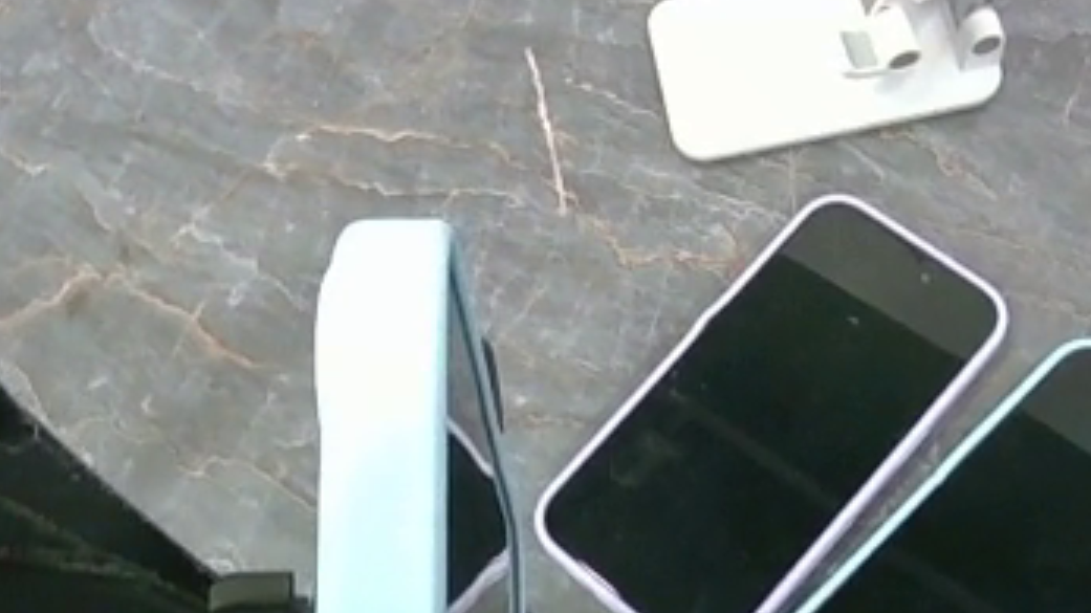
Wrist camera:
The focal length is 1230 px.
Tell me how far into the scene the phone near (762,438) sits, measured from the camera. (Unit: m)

About 0.371 metres from the camera.

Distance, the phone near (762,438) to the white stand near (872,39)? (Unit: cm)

That's roughly 12.7 centimetres.

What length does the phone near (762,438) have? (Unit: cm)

15.0 centimetres end to end.

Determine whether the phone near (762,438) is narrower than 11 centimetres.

Yes

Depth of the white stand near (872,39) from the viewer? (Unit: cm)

37.5 centimetres.

